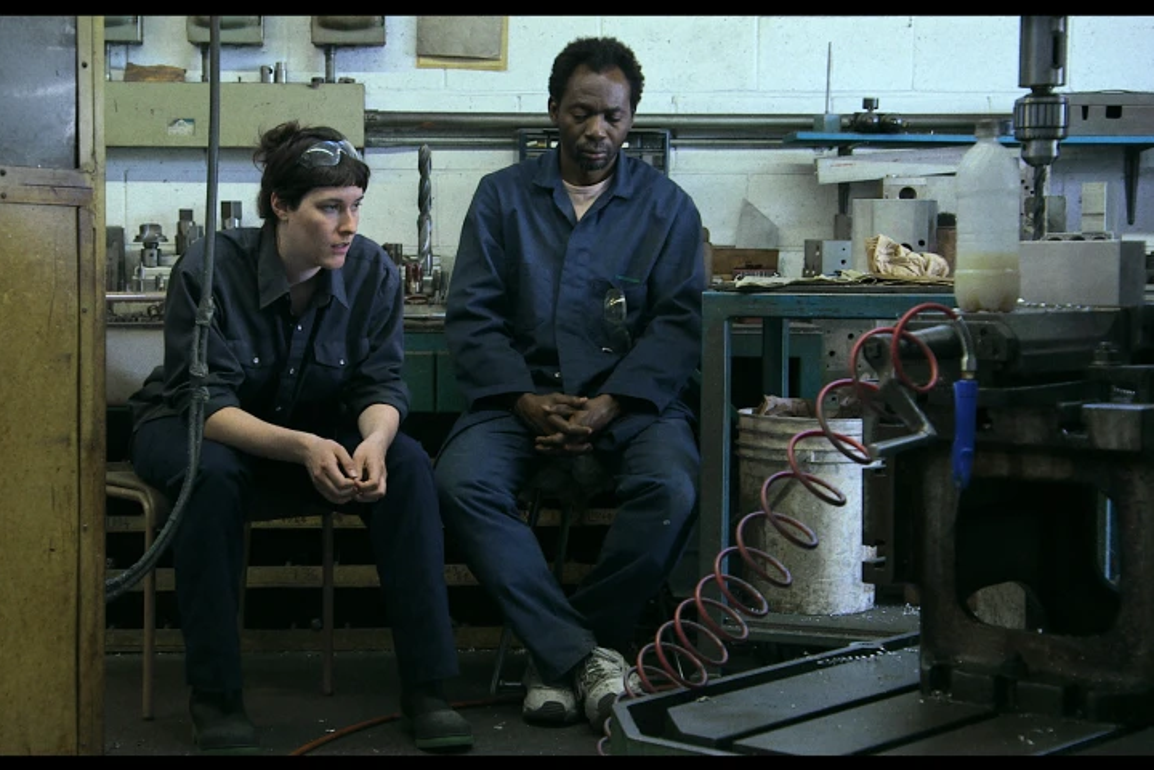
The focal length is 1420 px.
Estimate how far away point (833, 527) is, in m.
2.770
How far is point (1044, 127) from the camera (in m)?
1.811
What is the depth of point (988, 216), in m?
1.833
